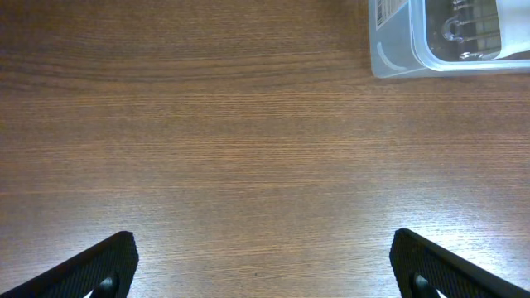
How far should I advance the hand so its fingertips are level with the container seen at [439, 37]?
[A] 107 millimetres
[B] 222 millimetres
B
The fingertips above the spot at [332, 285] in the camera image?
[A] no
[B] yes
B
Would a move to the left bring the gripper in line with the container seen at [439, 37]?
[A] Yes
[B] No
B
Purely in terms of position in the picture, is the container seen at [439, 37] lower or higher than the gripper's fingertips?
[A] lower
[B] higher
B
